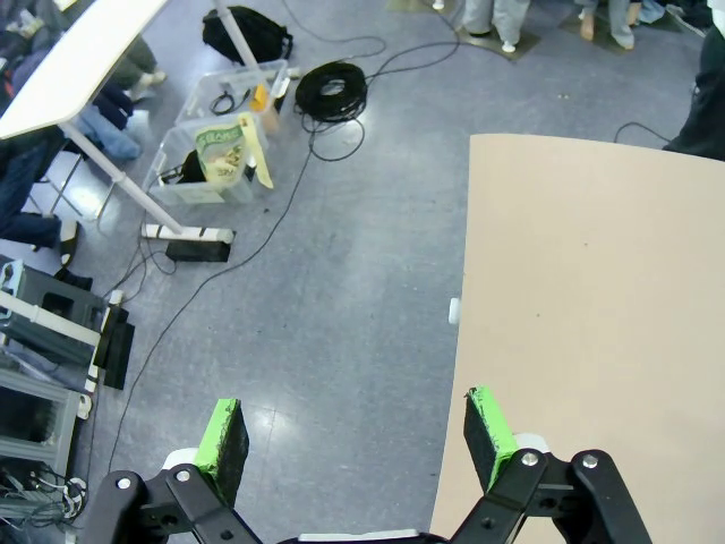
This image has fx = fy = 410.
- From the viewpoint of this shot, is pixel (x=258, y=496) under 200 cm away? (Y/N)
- Y.
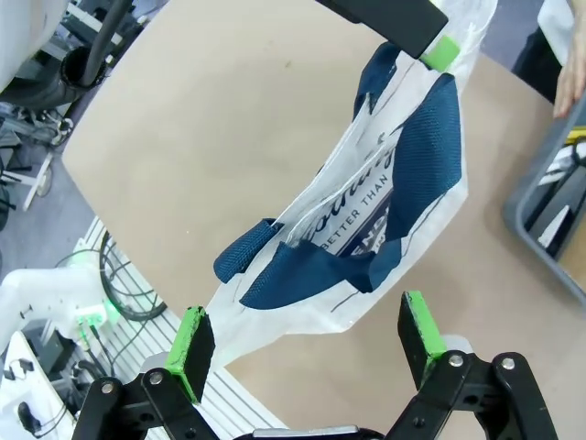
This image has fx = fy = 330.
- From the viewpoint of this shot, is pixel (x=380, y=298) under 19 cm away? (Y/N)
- N.
